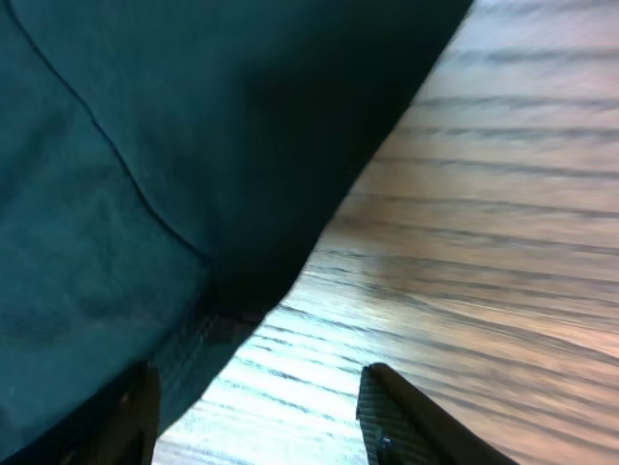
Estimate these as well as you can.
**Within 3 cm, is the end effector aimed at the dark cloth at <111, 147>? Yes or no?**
No.

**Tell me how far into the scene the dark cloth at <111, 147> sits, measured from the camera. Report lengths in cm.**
12.0 cm.

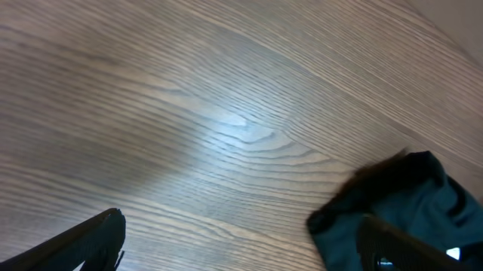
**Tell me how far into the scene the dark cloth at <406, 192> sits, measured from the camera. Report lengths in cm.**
33.5 cm.

